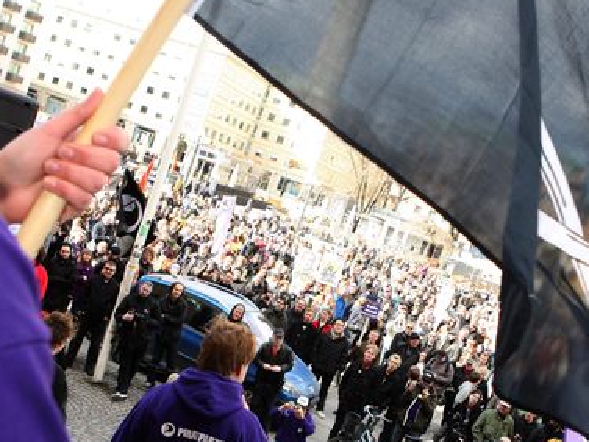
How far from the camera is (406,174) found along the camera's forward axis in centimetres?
269

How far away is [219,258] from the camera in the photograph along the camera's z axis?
80.3 ft

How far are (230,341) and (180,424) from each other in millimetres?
503

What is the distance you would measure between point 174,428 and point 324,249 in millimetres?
23651

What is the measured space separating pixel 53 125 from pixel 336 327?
49.5ft

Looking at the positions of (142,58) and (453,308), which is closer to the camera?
(142,58)

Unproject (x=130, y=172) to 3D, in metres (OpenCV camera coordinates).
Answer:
(-2.43, -0.72, 11.94)

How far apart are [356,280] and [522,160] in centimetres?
3559

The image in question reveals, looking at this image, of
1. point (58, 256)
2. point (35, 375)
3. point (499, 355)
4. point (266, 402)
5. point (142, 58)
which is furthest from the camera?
point (58, 256)

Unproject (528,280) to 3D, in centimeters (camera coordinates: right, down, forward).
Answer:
(80, 20, 263)

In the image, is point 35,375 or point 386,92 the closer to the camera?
point 35,375

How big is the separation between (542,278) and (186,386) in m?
2.26

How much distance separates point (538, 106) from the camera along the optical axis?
2697 millimetres

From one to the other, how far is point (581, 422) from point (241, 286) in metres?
20.4

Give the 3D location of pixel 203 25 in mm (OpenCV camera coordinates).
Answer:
(-294, -638, 2630)

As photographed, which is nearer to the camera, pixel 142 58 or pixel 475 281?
pixel 142 58

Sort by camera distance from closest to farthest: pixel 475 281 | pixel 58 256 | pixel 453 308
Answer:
pixel 58 256 → pixel 453 308 → pixel 475 281

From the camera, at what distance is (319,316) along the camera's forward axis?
1813 centimetres

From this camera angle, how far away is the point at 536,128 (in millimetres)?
2697

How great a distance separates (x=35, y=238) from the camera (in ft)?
4.78

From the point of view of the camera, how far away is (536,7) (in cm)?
270

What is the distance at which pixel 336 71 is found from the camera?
2.72m

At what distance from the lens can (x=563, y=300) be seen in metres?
2.65
